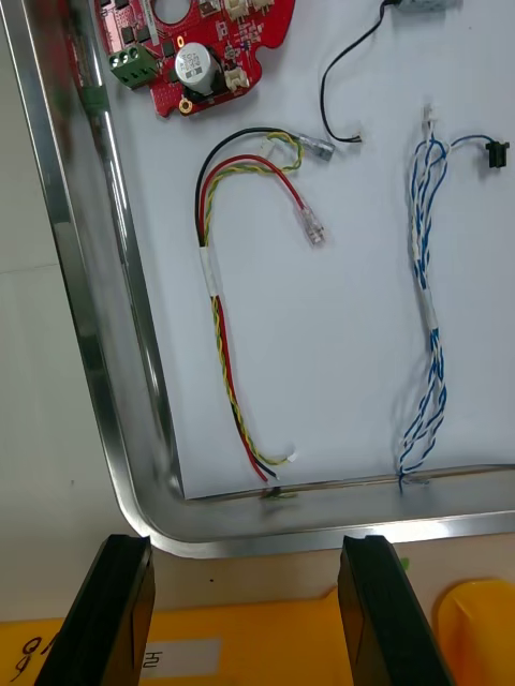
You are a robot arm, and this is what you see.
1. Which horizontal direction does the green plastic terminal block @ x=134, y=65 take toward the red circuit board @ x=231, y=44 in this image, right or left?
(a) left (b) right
b
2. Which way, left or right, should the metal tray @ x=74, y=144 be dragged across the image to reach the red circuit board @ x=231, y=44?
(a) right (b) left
a
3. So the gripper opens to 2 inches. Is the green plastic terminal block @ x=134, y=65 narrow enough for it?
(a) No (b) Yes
b
